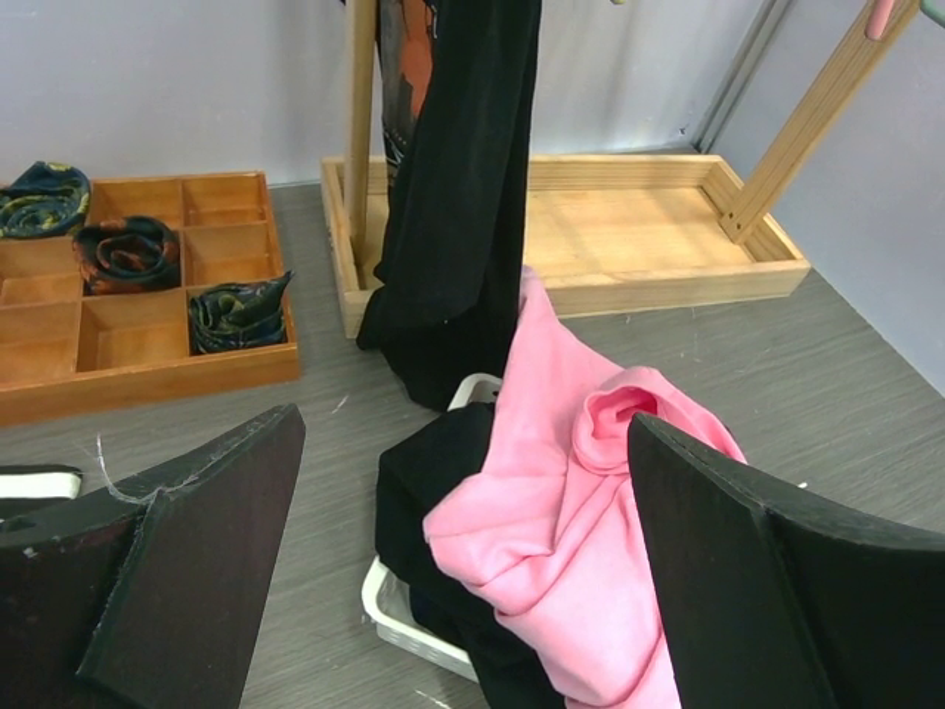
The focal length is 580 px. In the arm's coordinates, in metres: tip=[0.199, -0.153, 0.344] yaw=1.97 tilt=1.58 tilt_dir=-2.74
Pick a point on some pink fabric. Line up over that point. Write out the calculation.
Pink fabric: at (539, 532)
Where the gripper would land: (387, 685)
Error right in the image ≈ 0.064 m
Error up in the image ≈ 0.041 m
Image right, in the arm's axes = (cos(yaw), sin(yaw)) = (cos(1.97), sin(1.97)) = (-0.389, 0.921)
Image up, in the arm's axes = (-sin(yaw), cos(yaw)) = (-0.921, -0.389)
Move = error right * image right + error up * image up = 0.064 * (-0.389, 0.921) + 0.041 * (-0.921, -0.389) = (-0.063, 0.043) m
Target = tip + move = (0.199, -0.153) + (-0.063, 0.043) = (0.136, -0.110) m
Length of the move = sqrt((-0.063)^2 + 0.043^2) = 0.076 m
Lined up before the move (within 0.02 m)? 0.076 >= 0.02, so no
